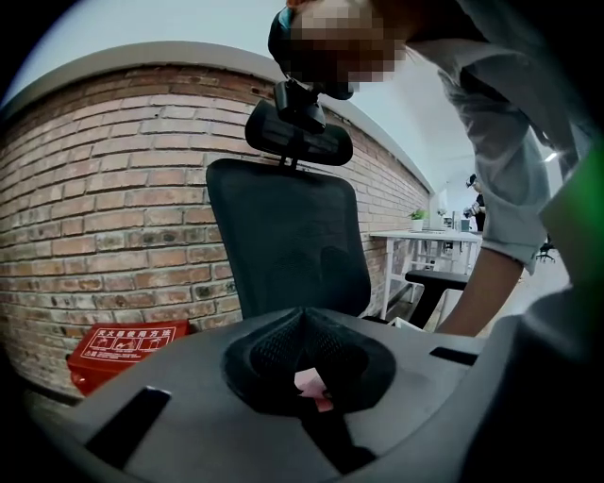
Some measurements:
Along the optical axis, the spot at pixel x=408, y=179 is offset behind the spot at pixel x=331, y=203 by 99.8 centimetres.
The estimated depth of the spot at pixel x=391, y=293 from the camera is 121.2 centimetres.
The distance from the spot at pixel x=183, y=272 to the spot at pixel x=283, y=243 is 33.5 centimetres.
Relative to the camera, the spot at pixel x=192, y=225 sits at a depth of 37.5 centimetres.
Straight-line distance, the spot at pixel x=281, y=249 to the spot at pixel x=331, y=203: 27.1 centimetres.
A straight line from the spot at pixel x=408, y=179 to the spot at pixel x=192, y=225 would be 217.9 centimetres long.
